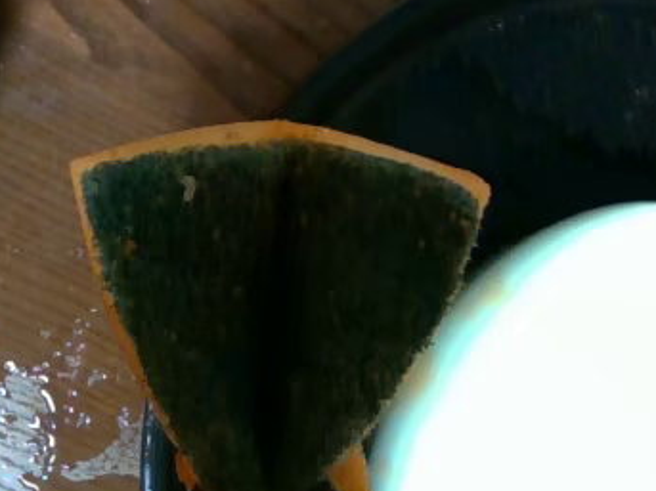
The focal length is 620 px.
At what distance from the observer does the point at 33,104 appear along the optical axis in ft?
0.620

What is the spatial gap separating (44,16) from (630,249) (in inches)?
8.63

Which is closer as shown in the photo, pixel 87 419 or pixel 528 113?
pixel 87 419

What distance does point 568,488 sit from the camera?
24.9 cm

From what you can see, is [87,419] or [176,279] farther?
[87,419]

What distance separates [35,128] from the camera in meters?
0.190

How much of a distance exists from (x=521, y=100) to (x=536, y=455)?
13.3cm

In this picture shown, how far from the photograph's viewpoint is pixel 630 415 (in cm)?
25.3

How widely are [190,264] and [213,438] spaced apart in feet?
0.071

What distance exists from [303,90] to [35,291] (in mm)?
108

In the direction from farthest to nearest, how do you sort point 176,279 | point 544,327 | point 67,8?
point 544,327 → point 67,8 → point 176,279

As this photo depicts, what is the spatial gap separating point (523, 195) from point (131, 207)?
0.197 metres

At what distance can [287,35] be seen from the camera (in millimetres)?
213

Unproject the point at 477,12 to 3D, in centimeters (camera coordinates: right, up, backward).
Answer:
(5.0, 7.9, -22.0)

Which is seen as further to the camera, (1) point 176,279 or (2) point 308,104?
(2) point 308,104

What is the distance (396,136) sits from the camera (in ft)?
0.726

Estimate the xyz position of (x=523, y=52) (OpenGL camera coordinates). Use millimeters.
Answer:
(68, 68, -231)

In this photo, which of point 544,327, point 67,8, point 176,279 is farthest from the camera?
point 544,327

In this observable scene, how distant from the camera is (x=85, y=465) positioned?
201mm

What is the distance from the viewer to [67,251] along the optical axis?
0.195m

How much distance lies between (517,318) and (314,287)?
0.164m

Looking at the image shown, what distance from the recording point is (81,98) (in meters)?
0.194

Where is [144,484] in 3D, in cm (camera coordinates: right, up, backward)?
(-6.0, -7.8, -19.5)
